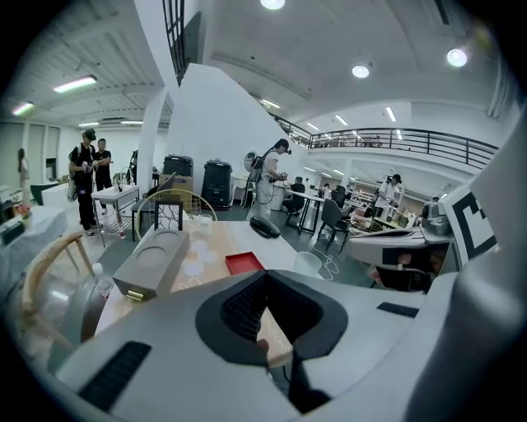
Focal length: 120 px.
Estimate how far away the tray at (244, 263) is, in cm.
38.9
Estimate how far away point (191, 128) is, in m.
2.240
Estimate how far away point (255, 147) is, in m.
3.181
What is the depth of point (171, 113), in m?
1.979
